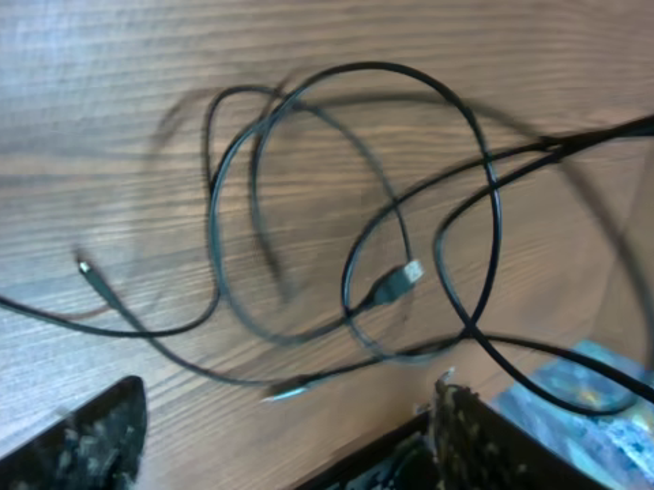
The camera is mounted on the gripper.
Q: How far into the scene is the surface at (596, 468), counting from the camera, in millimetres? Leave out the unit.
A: 960
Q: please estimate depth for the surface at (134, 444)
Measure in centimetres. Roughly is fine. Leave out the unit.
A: 9
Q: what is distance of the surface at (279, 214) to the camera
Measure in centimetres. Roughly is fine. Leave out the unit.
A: 34
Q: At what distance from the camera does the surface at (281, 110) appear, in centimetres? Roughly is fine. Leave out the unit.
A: 31
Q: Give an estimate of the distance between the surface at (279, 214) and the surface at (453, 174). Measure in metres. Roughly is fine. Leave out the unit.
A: 0.21
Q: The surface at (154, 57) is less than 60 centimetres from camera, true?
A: yes
